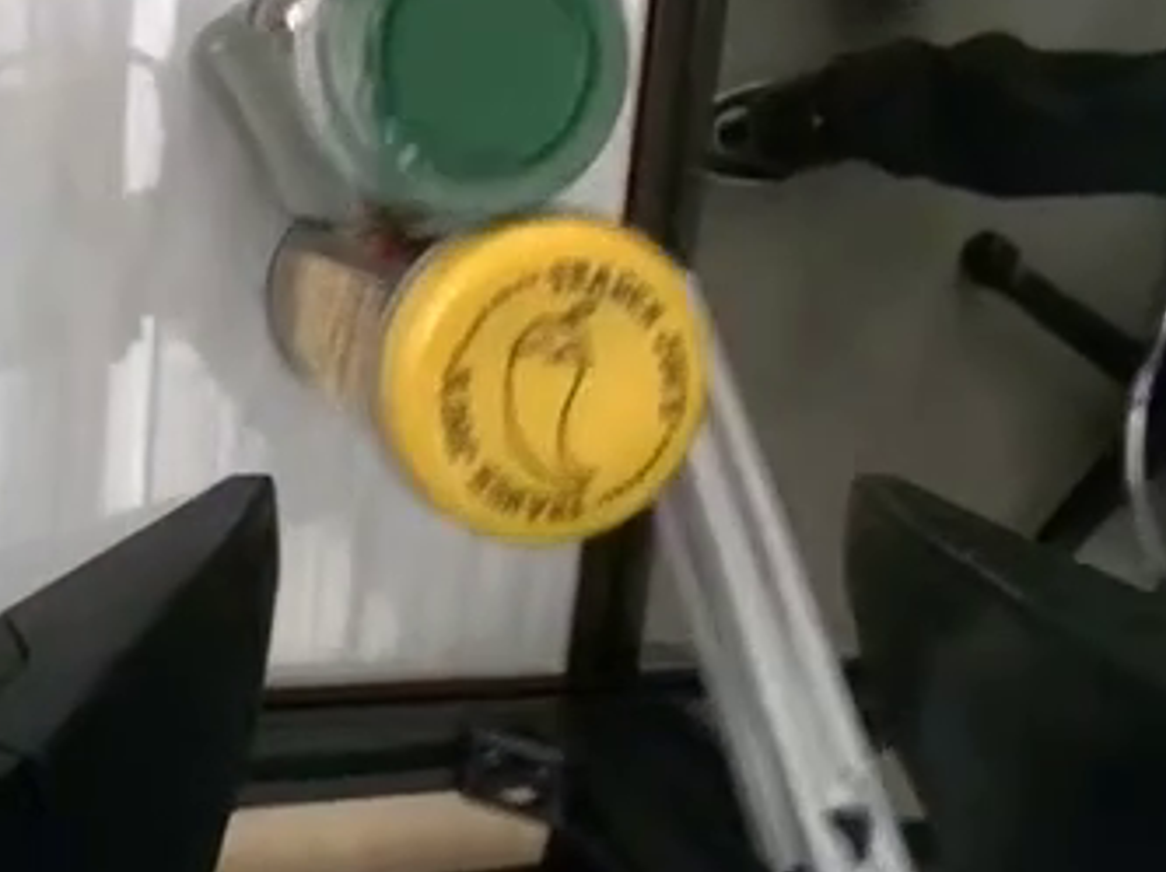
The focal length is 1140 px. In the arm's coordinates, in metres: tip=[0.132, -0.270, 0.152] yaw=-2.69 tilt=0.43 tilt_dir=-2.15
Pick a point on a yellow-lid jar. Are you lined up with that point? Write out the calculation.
Yellow-lid jar: at (540, 379)
Going straight down, the gripper lands at: (387, 413)
Error right in the image: about 0.022 m
Error up in the image: about 0.004 m
Image right, in the arm's axes = (cos(yaw), sin(yaw)) = (cos(-2.69), sin(-2.69)) = (-0.900, -0.436)
Image up, in the arm's axes = (-sin(yaw), cos(yaw)) = (0.436, -0.900)
Move = error right * image right + error up * image up = 0.022 * (-0.900, -0.436) + 0.004 * (0.436, -0.900) = (-0.018, -0.013) m
Goal = tip + move = (0.132, -0.270) + (-0.018, -0.013) = (0.114, -0.283) m
Length of the move = sqrt((-0.018)^2 + (-0.013)^2) = 0.022 m
Lined up (within 0.02 m)? 0.022 >= 0.02, so no
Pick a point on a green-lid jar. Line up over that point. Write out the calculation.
Green-lid jar: at (463, 43)
Going straight down, the gripper lands at: (387, 413)
Error right in the image: about 0.010 m
Error up in the image: about 0.053 m
Image right, in the arm's axes = (cos(yaw), sin(yaw)) = (cos(-2.69), sin(-2.69)) = (-0.900, -0.436)
Image up, in the arm's axes = (-sin(yaw), cos(yaw)) = (0.436, -0.900)
Move = error right * image right + error up * image up = 0.010 * (-0.900, -0.436) + 0.053 * (0.436, -0.900) = (0.014, -0.052) m
Goal = tip + move = (0.132, -0.270) + (0.014, -0.052) = (0.146, -0.322) m
Length of the move = sqrt(0.014^2 + (-0.052)^2) = 0.054 m
Lined up to begin with (within 0.02 m)? 0.054 >= 0.02, so no
